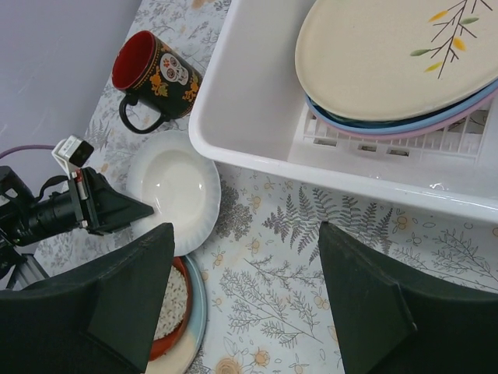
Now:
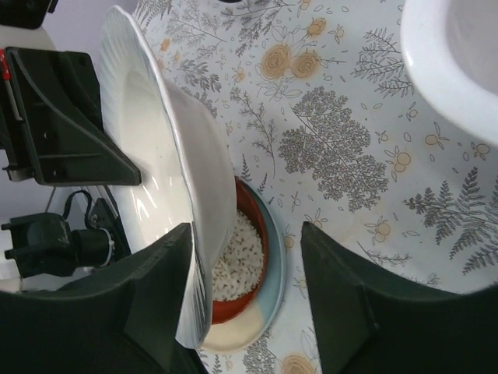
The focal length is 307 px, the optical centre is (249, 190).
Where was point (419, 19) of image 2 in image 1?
[192, 128]
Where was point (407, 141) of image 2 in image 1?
[256, 190]
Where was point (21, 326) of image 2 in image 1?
on the gripper
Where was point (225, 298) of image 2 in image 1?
[165, 333]
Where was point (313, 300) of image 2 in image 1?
on the gripper
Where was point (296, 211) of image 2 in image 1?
[206, 252]
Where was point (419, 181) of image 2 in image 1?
[267, 210]
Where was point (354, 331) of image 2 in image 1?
on the gripper
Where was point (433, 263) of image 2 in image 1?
[284, 254]
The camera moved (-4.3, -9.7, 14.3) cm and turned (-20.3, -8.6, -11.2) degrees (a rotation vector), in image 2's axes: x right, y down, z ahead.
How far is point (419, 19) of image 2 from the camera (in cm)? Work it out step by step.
Same point in image 1: (192, 128)
Lens distortion: small
With the camera's turn undone = (192, 128) rotated by (20.3, 8.6, 11.2) degrees = (260, -4)
Shift in x = 260 - 419 = -159 px
Pixels from centre = 260 - 249 = 11 px
Depth = (focal length · move right - pixels from centre · move ahead) / shift = (307 · (-4.3) - 11 · 14.3) / (-159) = (-1320.1 - 157.3) / (-159) = -1477.4 / (-159) = 9.3 cm
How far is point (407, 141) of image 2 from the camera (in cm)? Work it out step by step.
Same point in image 1: (256, 190)
Lens distortion: small
With the camera's turn undone = (256, 190) rotated by (20.3, 8.6, 11.2) degrees = (316, 82)
Shift in x = 316 - 407 = -91 px
Pixels from centre = 316 - 249 = 67 px
Depth = (focal length · move right - pixels from centre · move ahead) / shift = (307 · (-4.3) - 67 · 14.3) / (-91) = (-1320.1 - 958.1) / (-91) = -2278.2 / (-91) = 25.0 cm
